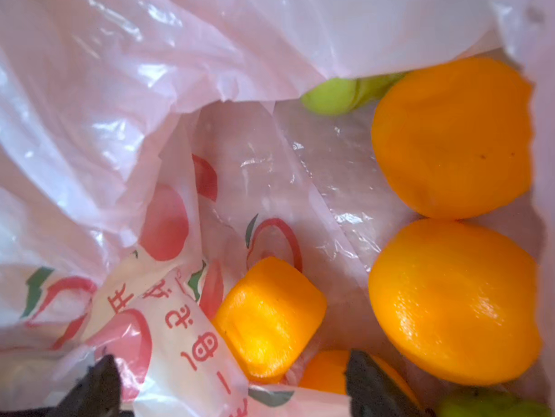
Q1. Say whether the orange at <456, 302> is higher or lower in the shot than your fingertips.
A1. higher

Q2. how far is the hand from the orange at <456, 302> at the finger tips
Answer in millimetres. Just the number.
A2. 109

